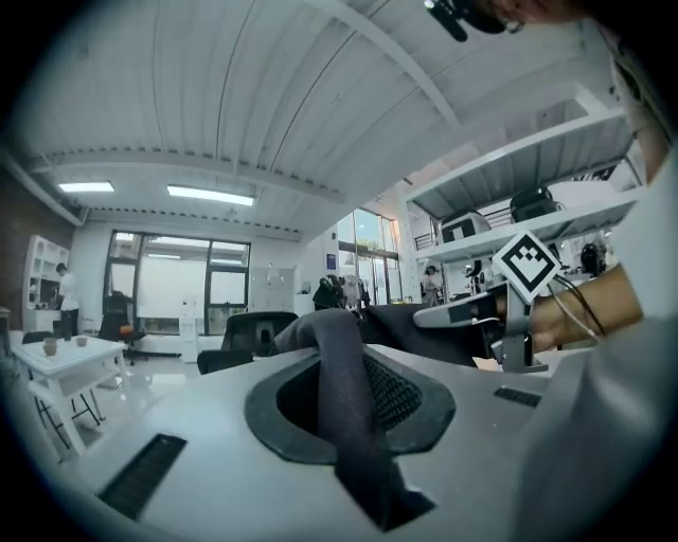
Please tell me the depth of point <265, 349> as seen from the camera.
1.6 feet, roughly.
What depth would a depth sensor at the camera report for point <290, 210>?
Around 10.2 feet.
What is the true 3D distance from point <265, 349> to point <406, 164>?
Just about 7.6 feet.
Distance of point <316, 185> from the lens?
Point <316, 185> sits about 7.9 feet away.
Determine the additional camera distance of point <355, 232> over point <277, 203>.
Point <355, 232> sits 10.2 feet further back.
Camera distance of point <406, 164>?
Close to 5.8 feet.
